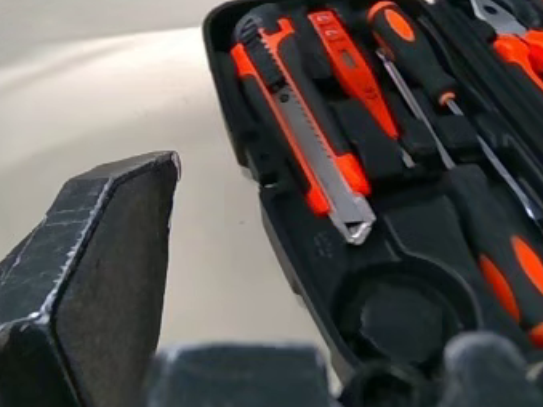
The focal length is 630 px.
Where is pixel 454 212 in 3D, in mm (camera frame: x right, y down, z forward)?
(82, 4, 281)

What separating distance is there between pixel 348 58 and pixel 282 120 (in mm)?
61

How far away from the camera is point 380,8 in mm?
371

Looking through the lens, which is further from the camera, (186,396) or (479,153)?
(479,153)

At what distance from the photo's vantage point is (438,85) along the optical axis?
331 millimetres

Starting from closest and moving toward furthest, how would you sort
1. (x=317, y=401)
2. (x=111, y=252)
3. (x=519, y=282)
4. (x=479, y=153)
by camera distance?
(x=317, y=401) < (x=111, y=252) < (x=519, y=282) < (x=479, y=153)

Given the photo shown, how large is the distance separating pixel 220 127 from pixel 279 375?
0.944 feet

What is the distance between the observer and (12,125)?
32.3 cm

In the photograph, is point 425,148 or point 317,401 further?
point 425,148

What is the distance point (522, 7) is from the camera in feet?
1.262

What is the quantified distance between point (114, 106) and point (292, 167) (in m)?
0.104

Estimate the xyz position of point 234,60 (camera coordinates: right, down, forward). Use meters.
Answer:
(-0.020, -0.079, 0.344)

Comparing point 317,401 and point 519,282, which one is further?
point 519,282

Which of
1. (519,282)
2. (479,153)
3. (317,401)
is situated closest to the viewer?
(317,401)

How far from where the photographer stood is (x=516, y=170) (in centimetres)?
29.9

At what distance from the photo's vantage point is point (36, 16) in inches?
14.84

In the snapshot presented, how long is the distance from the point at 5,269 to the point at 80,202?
0.011 metres

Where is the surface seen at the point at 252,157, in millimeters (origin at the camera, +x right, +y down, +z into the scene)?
(-9, -22, 302)

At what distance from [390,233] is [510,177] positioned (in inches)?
2.72

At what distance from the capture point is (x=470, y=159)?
1.012 feet

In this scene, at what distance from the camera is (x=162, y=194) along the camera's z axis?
95mm

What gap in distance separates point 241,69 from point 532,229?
168 mm

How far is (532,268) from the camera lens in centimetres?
26.1
